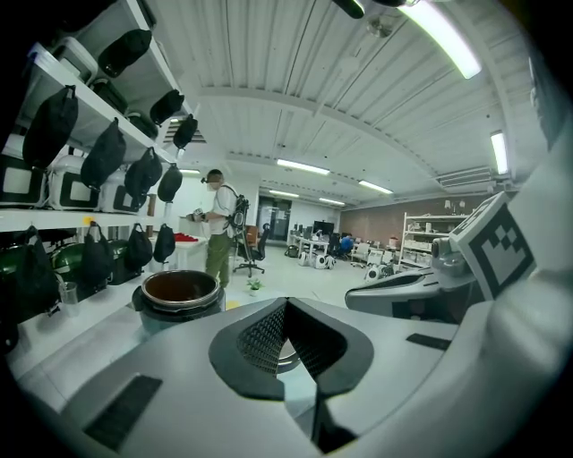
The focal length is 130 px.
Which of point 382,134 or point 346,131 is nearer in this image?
point 382,134

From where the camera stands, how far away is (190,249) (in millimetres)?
1260

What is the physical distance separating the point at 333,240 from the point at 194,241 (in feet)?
13.989

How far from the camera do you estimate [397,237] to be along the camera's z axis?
3.736m

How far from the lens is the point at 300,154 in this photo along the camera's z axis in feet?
9.935

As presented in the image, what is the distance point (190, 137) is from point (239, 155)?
293.5 cm

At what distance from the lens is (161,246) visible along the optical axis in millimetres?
686

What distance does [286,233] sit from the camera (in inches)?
199.16

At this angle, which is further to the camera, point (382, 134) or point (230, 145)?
point (230, 145)

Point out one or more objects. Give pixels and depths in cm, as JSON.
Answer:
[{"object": "pot", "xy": [180, 291], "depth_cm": 37.7}]

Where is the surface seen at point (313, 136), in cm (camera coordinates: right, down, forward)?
(55.1, -183.4, 228.9)

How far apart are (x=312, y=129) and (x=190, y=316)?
9.347 feet

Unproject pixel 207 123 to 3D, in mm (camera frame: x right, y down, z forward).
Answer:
(-1439, -1971, 1900)

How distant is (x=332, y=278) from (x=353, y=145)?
2.977 meters

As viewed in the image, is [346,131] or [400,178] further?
[400,178]

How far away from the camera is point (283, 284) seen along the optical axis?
8.166 feet

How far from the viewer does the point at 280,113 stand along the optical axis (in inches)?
70.35

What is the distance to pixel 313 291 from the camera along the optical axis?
231.8cm
